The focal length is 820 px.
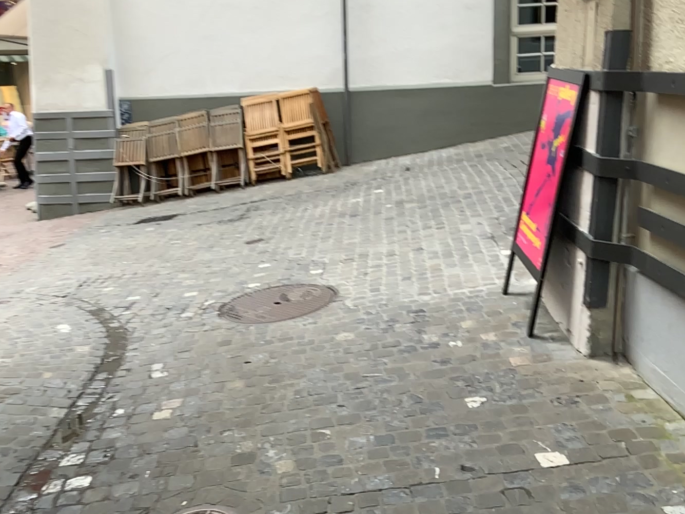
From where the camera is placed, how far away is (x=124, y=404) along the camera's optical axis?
365 cm

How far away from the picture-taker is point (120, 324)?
4784 millimetres

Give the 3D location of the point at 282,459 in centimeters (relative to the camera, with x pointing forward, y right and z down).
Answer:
(303, -22, 75)

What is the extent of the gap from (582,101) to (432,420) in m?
1.45

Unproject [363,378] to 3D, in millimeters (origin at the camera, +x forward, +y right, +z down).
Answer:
(3623, 90, 534)

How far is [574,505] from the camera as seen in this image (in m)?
2.56

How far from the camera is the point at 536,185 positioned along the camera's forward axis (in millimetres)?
3897

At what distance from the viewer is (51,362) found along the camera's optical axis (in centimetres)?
422

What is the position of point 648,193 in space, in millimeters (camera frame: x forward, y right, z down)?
(3083, 1135, -236)

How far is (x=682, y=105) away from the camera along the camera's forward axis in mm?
2847

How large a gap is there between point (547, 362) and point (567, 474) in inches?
33.5

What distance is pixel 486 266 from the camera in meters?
4.84

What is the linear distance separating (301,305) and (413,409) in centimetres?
147

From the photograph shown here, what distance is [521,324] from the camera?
3968 millimetres

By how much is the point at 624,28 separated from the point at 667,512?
1.85m

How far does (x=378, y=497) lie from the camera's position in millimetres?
2724
